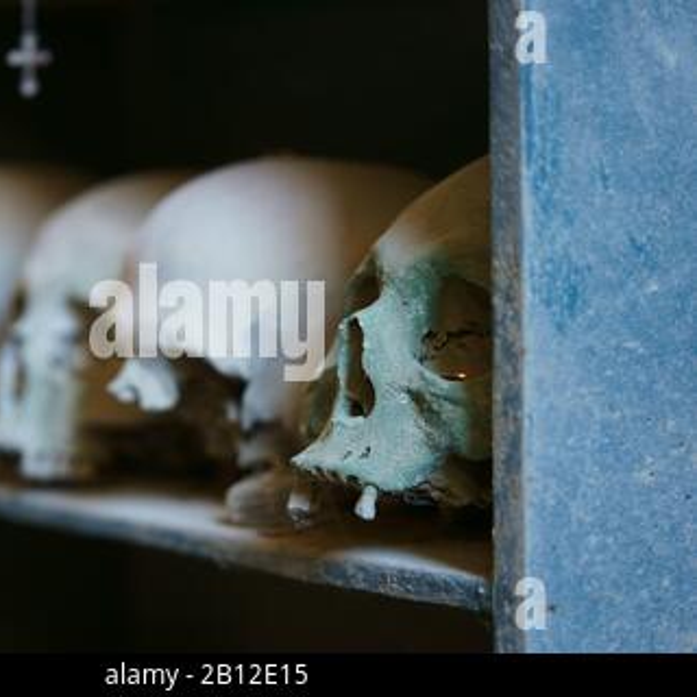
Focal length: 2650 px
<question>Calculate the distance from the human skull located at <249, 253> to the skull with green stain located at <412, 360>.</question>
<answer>14.5 centimetres</answer>
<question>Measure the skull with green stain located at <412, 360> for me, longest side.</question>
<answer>15.1 centimetres</answer>
